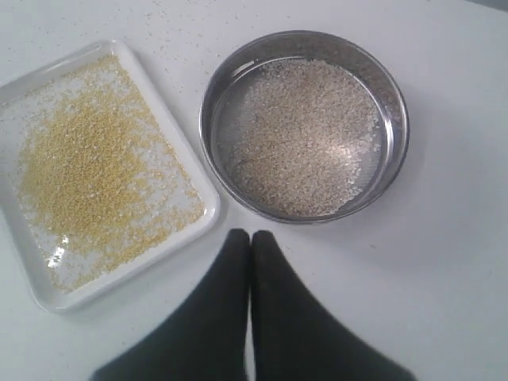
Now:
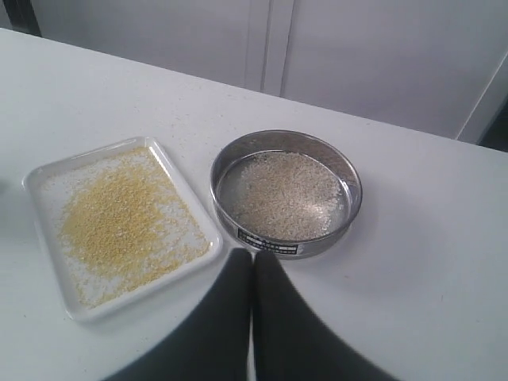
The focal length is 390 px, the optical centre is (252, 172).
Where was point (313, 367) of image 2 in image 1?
on the gripper
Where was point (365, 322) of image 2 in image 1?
[394, 309]
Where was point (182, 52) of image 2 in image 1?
out of view
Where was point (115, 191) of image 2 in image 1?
[80, 130]
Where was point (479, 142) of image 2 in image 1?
out of view
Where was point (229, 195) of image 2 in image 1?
[229, 133]
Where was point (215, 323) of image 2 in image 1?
on the gripper
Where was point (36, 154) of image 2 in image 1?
out of view
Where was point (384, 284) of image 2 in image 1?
[423, 258]
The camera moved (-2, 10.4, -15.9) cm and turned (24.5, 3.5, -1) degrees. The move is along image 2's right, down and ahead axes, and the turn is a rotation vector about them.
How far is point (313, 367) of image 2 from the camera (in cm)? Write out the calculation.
Same point in image 1: it moves with the camera, so can't triangulate
Estimated depth ≈ 6.1 cm
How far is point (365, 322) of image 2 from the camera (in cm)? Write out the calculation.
Same point in image 1: (394, 309)
Lens distortion: small
With the camera's turn undone = (394, 309) rotated by (-24.5, -3.5, 1) degrees = (401, 543)
Parallax in y = 543 − 322 = 221 px
Pixels from centre = 543 − 172 = 371 px
Depth = (focal length × move down − pixels from centre × move ahead) / parallax = (390 × 10.4 − 371 × (-15.9)) / 221 = (4056 − (-5898.9)) / 221 = 9954.9 / 221 = 45.0 cm
